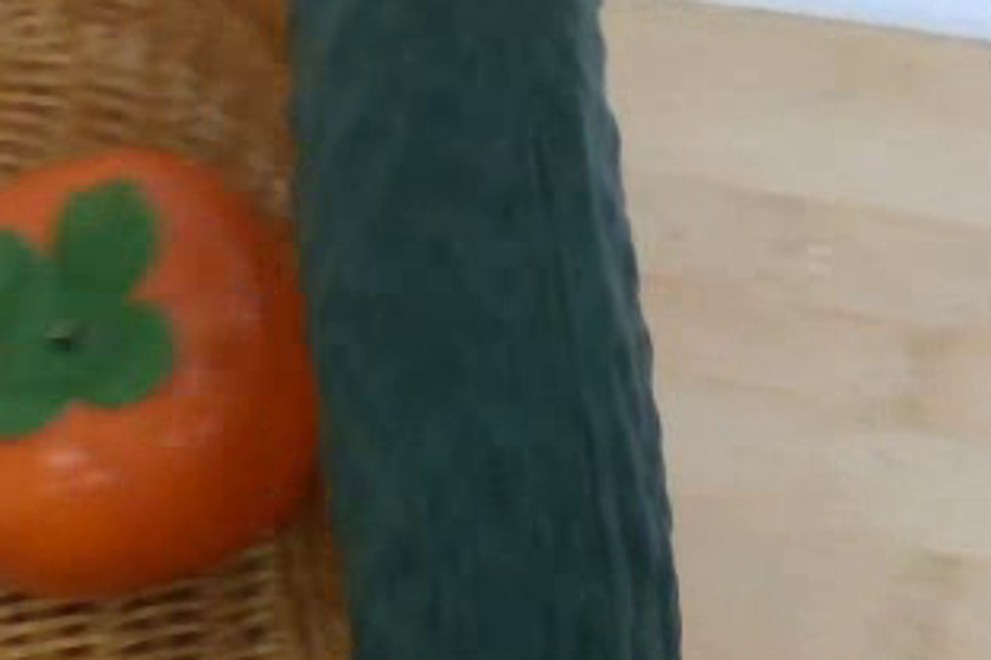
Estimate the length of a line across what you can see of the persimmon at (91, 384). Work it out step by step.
Actual size ≈ 8.2 cm
Edge pixels: (50, 166), (130, 592)
Apparent size = √((130 − 50)² + (592 − 166)²) = 433 px
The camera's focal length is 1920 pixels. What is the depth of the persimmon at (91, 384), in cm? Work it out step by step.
Distance from the camera = focal length × actual size ÷ apparent size = 1920 × 8.2 ÷ 433 = 36.4 cm
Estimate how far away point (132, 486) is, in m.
0.349
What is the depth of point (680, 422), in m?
0.399
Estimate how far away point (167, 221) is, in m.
0.355
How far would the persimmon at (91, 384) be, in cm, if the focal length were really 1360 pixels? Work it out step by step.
Distance from the camera = focal length × actual size ÷ apparent size = 1360 × 8.2 ÷ 433 = 25.8 cm
